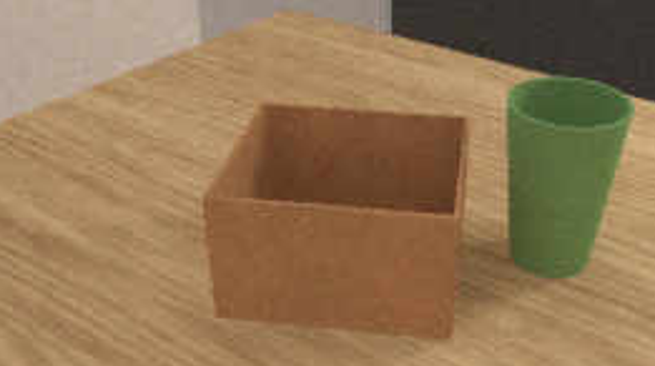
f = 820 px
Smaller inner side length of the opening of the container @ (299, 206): 11.7 centimetres
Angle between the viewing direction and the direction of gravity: 59°
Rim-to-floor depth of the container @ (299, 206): 7.9 centimetres
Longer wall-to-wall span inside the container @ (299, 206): 13.2 centimetres
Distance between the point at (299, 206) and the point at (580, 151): 16.0 centimetres
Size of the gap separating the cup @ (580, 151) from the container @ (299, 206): 2.4 centimetres
